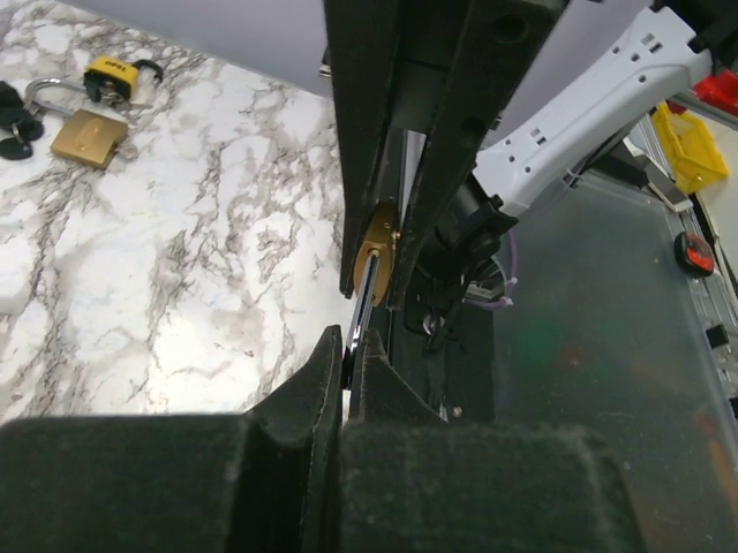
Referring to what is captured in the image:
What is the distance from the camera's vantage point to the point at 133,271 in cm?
43.5

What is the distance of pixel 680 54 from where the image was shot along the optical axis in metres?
0.338

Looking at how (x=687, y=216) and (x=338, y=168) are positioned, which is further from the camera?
(x=687, y=216)

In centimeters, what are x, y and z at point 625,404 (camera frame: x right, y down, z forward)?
(31.8, 15.4, 56.2)

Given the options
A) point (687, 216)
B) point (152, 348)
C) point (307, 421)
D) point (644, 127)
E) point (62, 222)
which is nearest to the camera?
point (307, 421)

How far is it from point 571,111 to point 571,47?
1.013ft

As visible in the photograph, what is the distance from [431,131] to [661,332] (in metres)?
0.665

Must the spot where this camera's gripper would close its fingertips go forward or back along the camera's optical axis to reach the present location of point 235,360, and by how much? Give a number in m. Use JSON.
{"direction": "forward", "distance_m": 0.277}

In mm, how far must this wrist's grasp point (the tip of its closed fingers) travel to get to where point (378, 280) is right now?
25

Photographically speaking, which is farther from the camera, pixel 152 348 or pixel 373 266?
pixel 152 348

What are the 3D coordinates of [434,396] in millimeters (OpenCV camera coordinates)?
(66, 122, 478)

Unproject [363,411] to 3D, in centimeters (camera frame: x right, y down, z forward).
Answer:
(-0.2, 2.3, 8.1)

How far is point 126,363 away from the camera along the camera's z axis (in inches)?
15.40

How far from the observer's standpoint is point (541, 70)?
2.121ft

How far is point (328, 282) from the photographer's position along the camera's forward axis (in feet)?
1.655

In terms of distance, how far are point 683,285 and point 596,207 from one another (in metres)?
0.187

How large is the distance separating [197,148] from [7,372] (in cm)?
30.6

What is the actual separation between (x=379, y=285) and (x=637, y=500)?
50.6cm

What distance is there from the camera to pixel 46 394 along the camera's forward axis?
0.360 m

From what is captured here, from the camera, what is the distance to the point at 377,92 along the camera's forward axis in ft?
0.440

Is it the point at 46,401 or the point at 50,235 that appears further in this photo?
the point at 50,235

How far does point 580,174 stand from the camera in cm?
75.9

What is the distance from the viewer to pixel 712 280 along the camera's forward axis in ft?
2.525

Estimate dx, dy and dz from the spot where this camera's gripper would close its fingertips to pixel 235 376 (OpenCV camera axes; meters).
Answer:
(-0.120, 0.069, 0.269)

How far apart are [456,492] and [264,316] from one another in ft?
1.452

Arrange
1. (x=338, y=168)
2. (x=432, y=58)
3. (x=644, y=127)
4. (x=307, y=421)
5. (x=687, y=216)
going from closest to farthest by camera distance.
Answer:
(x=307, y=421), (x=432, y=58), (x=338, y=168), (x=687, y=216), (x=644, y=127)

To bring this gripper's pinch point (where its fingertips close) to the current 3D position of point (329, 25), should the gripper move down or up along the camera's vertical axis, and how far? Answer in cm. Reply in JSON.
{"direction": "up", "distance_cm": 8.8}
